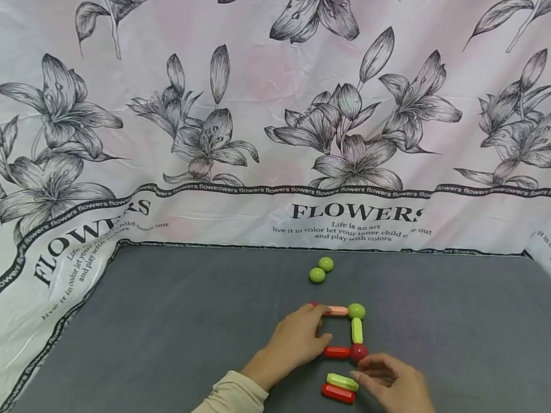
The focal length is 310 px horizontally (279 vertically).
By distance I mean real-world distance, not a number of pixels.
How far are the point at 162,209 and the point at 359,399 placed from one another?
55.4 centimetres

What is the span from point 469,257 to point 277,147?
557 millimetres

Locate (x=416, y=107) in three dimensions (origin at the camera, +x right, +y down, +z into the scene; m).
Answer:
(0.249, -0.194, 0.531)

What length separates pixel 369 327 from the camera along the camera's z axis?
59.7 cm

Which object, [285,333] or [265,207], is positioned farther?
[265,207]

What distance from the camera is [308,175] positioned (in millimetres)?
626

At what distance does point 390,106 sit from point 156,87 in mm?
397

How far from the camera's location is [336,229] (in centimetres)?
71.7

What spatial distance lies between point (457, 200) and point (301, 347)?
0.468m

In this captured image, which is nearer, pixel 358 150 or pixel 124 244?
pixel 358 150

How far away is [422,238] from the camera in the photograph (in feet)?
2.305

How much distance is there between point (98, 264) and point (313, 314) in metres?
0.498

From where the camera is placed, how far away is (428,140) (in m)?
0.552

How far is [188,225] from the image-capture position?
74.6 centimetres

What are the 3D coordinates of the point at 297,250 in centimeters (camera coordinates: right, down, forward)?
(5.4, 12.1, 75.9)

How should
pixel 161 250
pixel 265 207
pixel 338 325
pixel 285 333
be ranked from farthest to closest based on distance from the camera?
pixel 161 250 → pixel 265 207 → pixel 338 325 → pixel 285 333

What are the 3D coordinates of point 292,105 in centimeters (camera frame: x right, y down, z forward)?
(2.9, -19.1, 52.7)

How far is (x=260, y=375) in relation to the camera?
41.9cm

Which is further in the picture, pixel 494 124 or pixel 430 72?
pixel 494 124

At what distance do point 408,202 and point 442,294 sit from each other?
0.758 feet

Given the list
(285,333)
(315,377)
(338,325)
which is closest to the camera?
(285,333)

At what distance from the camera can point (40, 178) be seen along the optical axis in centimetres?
54.4

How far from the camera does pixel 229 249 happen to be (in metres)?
0.772
